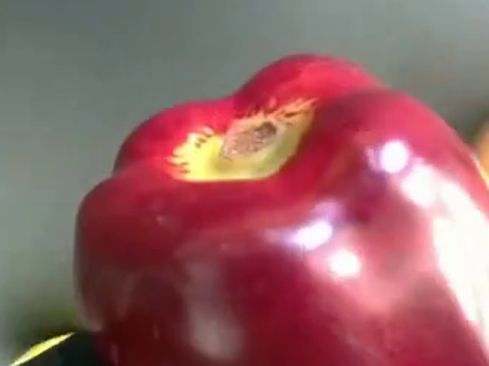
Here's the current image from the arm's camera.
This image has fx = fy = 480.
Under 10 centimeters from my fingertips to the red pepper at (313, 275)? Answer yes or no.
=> yes
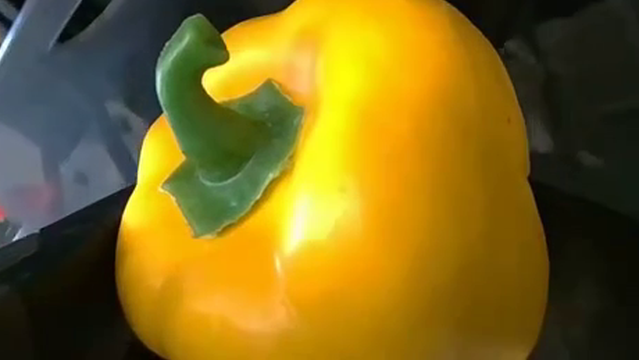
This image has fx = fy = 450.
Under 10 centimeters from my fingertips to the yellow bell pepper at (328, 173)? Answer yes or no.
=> yes
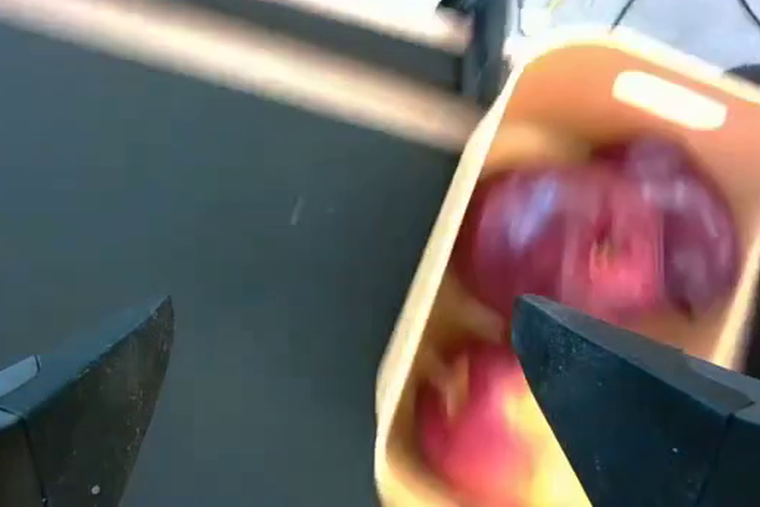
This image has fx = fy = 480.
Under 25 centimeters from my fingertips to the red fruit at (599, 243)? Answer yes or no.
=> yes
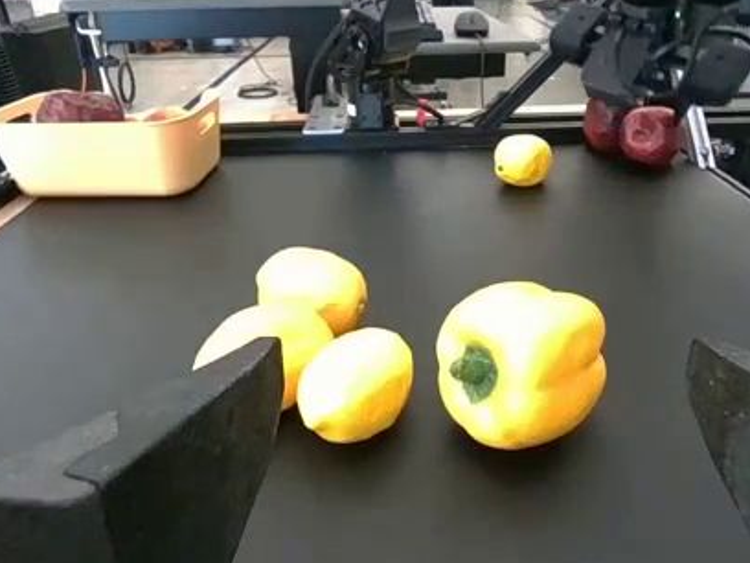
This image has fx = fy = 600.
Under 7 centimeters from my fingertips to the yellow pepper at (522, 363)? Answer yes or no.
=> no
